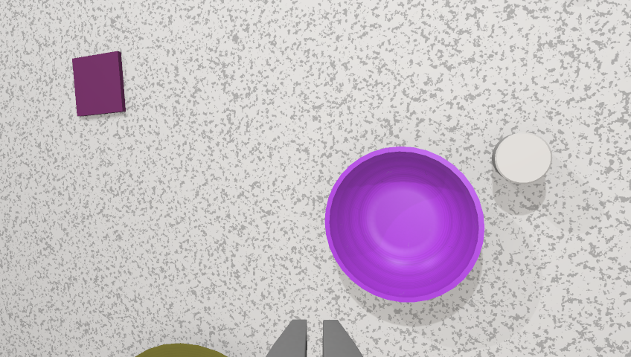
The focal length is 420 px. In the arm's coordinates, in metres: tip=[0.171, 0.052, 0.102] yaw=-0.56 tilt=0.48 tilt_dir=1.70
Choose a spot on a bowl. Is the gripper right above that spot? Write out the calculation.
Bowl: pixel (404, 224)
Spot straight below the gripper: (408, 211)
Error right in the picture: about -0.002 m
Error up in the picture: about -0.008 m
Picture right, in the arm's axes = (cos(yaw), sin(yaw)) = (cos(-0.56), sin(-0.56)) = (0.847, -0.531)
Picture up, in the arm's axes = (-sin(yaw), cos(yaw)) = (0.531, 0.847)
Move = error right * picture right + error up * picture up = -0.002 * (0.847, -0.531) + (-0.008) * (0.531, 0.847) = (-0.006, -0.006) m
Goal = tip + move = (0.171, 0.052) + (-0.006, -0.006) = (0.165, 0.046) m
Distance to move = sqrt((-0.006)^2 + (-0.006)^2) = 0.008 m
Lined up (within 0.02 m)? 0.008 < 0.02, so yes
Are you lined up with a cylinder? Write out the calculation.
Cylinder: pixel (521, 158)
Spot straight below the gripper: (408, 211)
Error right in the picture: about 0.063 m
Error up in the picture: about 0.036 m
Picture right, in the arm's axes = (cos(yaw), sin(yaw)) = (cos(-0.56), sin(-0.56)) = (0.847, -0.531)
Picture up, in the arm's axes = (-sin(yaw), cos(yaw)) = (0.531, 0.847)
Move = error right * picture right + error up * picture up = 0.063 * (0.847, -0.531) + 0.036 * (0.531, 0.847) = (0.072, -0.003) m
Goal = tip + move = (0.171, 0.052) + (0.072, -0.003) = (0.243, 0.049) m
Distance to move = sqrt(0.072^2 + (-0.003)^2) = 0.072 m
Lined up (within 0.02 m)? 0.072 >= 0.02, so no
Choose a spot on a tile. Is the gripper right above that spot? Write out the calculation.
Tile: pixel (99, 84)
Spot straight below the gripper: (408, 211)
Error right in the picture: about -0.250 m
Error up in the picture: about 0.091 m
Picture right, in the arm's axes = (cos(yaw), sin(yaw)) = (cos(-0.56), sin(-0.56)) = (0.847, -0.531)
Picture up, in the arm's axes = (-sin(yaw), cos(yaw)) = (0.531, 0.847)
Move = error right * picture right + error up * picture up = -0.250 * (0.847, -0.531) + 0.091 * (0.531, 0.847) = (-0.163, 0.210) m
Goal = tip + move = (0.171, 0.052) + (-0.163, 0.210) = (0.008, 0.262) m
Distance to move = sqrt((-0.163)^2 + 0.210^2) = 0.266 m
Lined up (within 0.02 m)? 0.266 >= 0.02, so no
